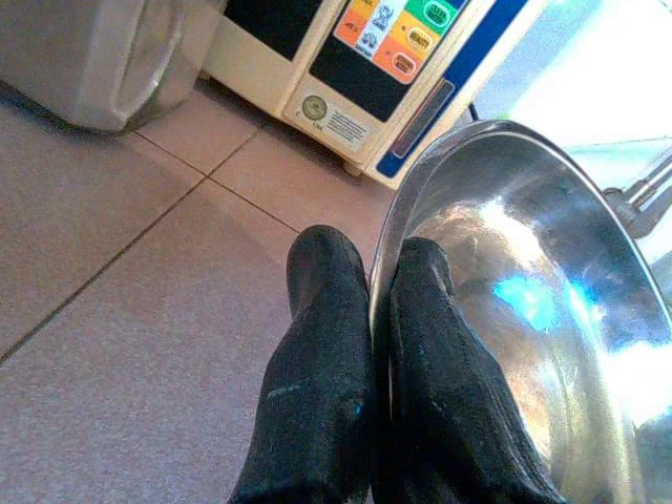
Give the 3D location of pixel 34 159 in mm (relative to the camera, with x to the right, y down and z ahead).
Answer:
(-144, -45, 199)

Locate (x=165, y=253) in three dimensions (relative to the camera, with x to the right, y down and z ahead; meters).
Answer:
(-0.083, 0.000, 0.203)

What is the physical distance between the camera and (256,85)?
32.6 cm

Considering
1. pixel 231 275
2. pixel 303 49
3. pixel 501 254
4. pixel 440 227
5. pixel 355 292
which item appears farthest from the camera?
pixel 303 49

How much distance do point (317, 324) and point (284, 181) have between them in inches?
10.14

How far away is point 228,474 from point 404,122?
273 mm

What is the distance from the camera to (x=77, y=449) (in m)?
0.128

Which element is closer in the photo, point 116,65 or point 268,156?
point 116,65

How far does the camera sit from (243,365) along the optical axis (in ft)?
0.601

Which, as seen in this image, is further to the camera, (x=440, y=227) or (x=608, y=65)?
(x=608, y=65)

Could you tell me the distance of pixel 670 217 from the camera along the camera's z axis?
20.81 inches

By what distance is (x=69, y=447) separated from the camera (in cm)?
12.7

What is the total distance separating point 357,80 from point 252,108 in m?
0.102

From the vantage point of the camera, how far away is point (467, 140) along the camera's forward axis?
0.124m

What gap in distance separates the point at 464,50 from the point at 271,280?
217 mm

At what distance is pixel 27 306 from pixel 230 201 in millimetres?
131

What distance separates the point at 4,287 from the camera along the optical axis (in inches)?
5.90

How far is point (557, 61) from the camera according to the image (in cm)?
44.1

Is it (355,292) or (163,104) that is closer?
(355,292)

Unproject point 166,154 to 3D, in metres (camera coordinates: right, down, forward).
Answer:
(-0.105, -0.061, 0.257)

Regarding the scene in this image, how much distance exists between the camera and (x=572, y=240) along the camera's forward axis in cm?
19.1

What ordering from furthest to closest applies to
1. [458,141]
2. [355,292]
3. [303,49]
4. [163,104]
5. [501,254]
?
[303,49] → [163,104] → [501,254] → [458,141] → [355,292]

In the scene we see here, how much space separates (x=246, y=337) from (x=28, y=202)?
0.110 metres
